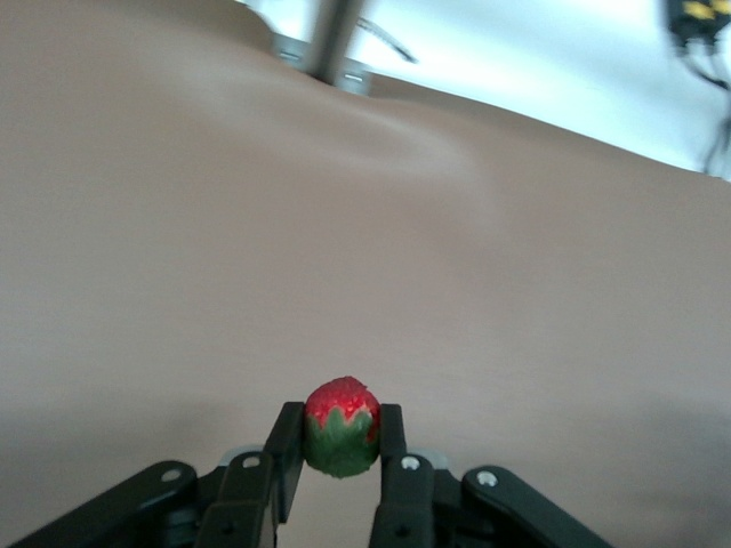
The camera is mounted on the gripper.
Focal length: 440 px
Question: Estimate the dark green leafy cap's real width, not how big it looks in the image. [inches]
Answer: 1.0

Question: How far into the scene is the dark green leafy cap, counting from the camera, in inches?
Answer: 5.5

